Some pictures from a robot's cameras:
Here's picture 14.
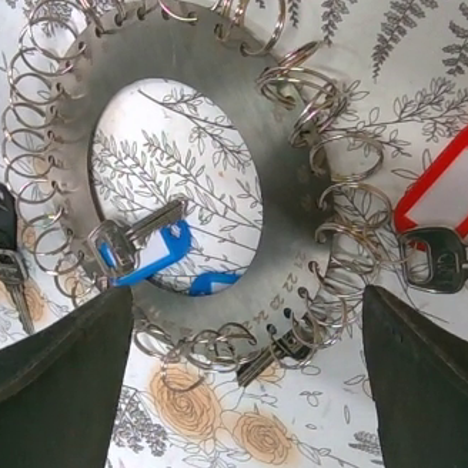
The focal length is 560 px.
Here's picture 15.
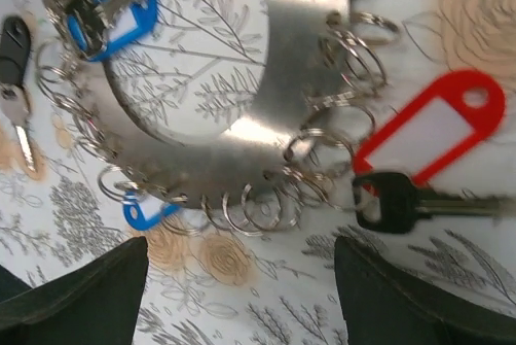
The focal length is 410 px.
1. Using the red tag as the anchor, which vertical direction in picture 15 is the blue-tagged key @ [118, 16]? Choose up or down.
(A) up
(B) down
(A) up
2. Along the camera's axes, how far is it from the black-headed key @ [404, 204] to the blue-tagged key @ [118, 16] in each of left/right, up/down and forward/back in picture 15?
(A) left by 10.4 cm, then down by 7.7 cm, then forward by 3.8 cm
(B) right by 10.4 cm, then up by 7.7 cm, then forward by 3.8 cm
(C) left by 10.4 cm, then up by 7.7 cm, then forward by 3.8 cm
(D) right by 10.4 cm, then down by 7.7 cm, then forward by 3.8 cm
(C) left by 10.4 cm, then up by 7.7 cm, then forward by 3.8 cm
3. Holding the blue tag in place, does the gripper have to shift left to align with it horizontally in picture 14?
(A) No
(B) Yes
(B) Yes
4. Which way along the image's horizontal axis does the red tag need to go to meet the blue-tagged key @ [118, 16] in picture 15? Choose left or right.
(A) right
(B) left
(B) left
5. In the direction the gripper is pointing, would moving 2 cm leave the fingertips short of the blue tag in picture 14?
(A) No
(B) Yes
(B) Yes
